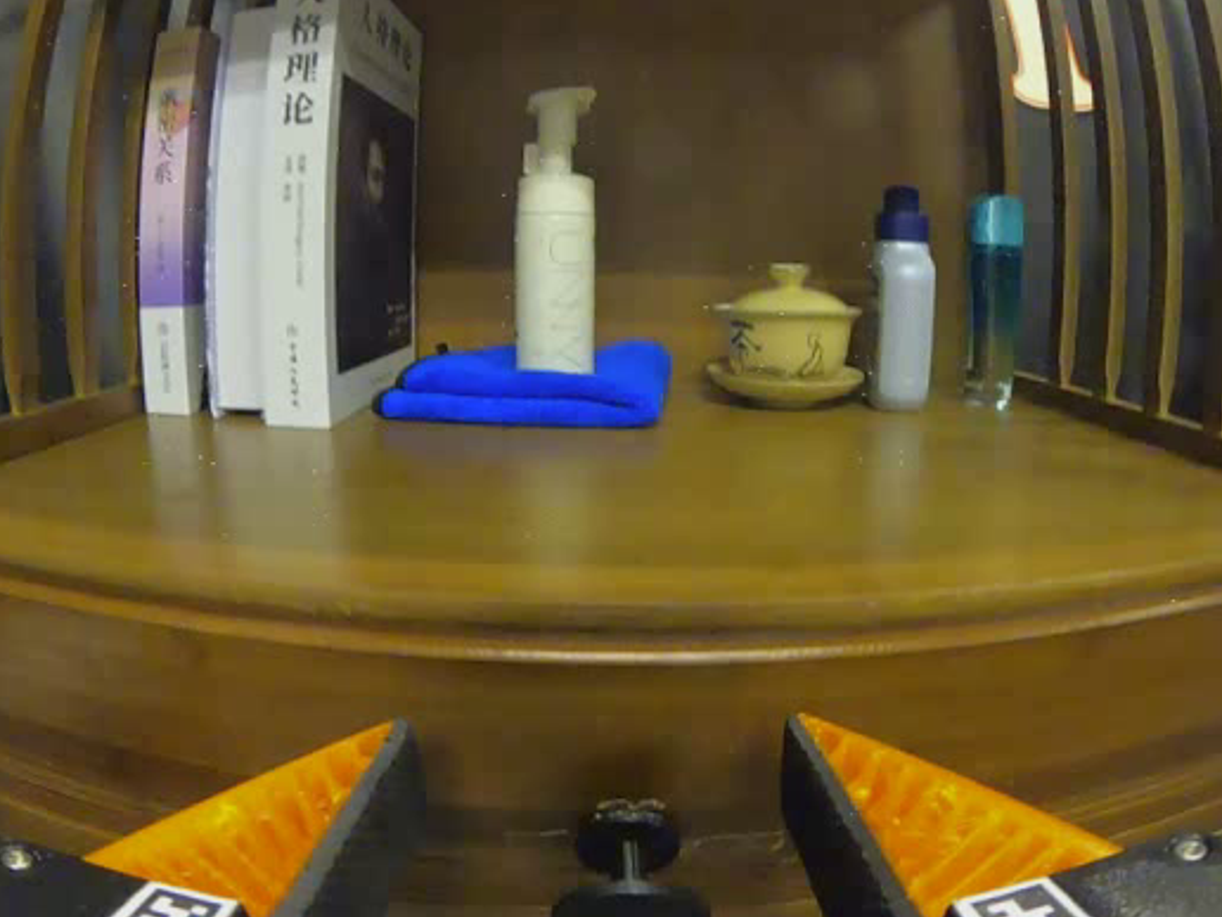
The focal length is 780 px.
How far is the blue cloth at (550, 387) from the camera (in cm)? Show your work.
True span ≈ 14.2 cm
Opposite edges: (381, 396), (668, 382)
Span in pixels = sqrt((668 - 381)^2 + (396 - 382)^2) = 287 px
Depth = focal length * true span / span in pixels = 780 * 14.2 / 287 = 38.6 cm
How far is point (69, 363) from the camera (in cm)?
31.7
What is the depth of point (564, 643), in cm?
17.1
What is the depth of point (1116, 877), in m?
0.061
